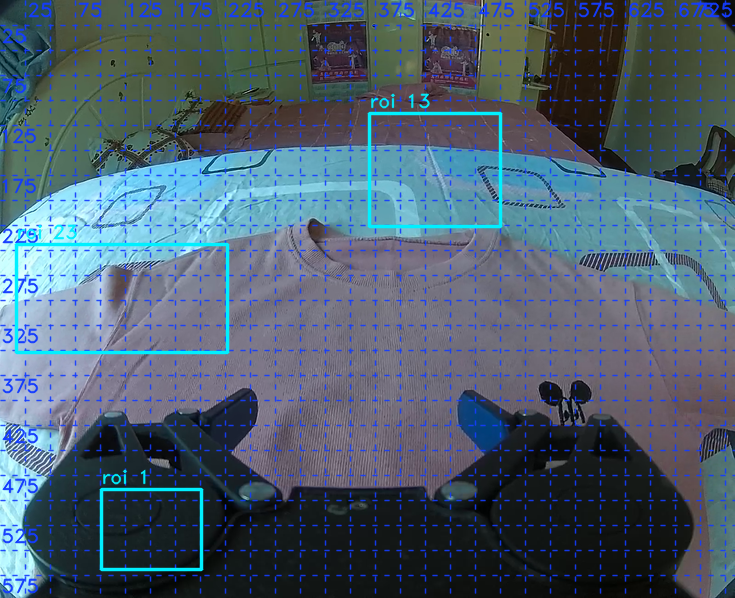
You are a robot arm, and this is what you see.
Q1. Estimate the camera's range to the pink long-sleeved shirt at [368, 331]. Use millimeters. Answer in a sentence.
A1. Along the camera's viewing axis, the pink long-sleeved shirt at [368, 331] is 238 mm out.

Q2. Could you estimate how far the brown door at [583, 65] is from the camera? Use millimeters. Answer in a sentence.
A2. The distance between the lens and the brown door at [583, 65] is 1881 mm.

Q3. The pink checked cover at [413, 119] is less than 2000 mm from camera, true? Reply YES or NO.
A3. YES

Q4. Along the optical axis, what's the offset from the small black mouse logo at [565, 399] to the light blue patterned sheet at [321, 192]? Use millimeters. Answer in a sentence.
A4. The difference in camera distance, the light blue patterned sheet at [321, 192] minus the small black mouse logo at [565, 399], is 188 mm.

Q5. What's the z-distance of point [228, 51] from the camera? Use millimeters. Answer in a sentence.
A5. The depth at point [228, 51] is 1731 mm.

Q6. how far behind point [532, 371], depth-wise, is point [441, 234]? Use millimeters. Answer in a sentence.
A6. Point [441, 234] is farther from the camera than point [532, 371] by 111 mm.

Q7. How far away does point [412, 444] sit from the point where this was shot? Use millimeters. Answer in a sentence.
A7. In camera coordinates, point [412, 444] has a depth of 192 mm.

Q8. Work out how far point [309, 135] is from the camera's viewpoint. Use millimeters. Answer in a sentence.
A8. The depth of point [309, 135] is 1281 mm.

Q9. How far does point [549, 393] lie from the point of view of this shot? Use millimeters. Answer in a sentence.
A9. From the viewpoint of this photo, point [549, 393] is 206 mm away.

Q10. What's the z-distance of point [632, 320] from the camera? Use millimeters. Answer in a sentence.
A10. From the viewpoint of this photo, point [632, 320] is 240 mm away.

